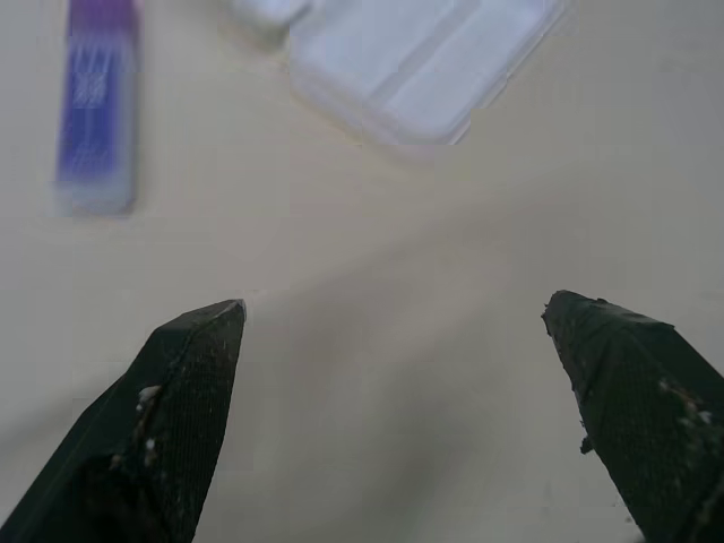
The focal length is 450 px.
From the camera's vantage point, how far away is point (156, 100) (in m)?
0.19

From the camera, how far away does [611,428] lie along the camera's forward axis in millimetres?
78

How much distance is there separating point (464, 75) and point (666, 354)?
188mm

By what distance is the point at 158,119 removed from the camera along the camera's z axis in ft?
0.61

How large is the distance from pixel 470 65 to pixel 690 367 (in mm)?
197

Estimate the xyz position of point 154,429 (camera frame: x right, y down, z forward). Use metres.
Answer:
(-0.028, 0.021, 0.060)

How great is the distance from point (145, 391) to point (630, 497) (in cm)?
7.8

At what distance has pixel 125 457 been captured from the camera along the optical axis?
0.183 ft

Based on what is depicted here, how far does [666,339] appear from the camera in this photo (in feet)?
0.23

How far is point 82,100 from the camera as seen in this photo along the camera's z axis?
0.18 metres

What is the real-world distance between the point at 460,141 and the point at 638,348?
0.15 meters

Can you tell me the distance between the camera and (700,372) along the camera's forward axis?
6.5cm

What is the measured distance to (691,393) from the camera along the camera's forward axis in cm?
6.1

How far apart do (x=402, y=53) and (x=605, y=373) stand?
193mm

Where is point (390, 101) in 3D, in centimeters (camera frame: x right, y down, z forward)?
(1.3, -8.2, 20.9)

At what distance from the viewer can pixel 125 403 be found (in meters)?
0.06

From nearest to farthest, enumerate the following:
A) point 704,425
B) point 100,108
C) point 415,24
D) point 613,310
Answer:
1. point 704,425
2. point 613,310
3. point 100,108
4. point 415,24

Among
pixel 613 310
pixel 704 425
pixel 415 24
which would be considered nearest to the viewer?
pixel 704 425

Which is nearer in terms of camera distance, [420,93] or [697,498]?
[697,498]

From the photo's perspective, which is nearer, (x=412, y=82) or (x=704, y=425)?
(x=704, y=425)

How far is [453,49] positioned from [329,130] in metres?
0.08

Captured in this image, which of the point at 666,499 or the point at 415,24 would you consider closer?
the point at 666,499

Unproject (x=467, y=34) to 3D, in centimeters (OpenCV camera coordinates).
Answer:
(5.5, -12.4, 22.9)
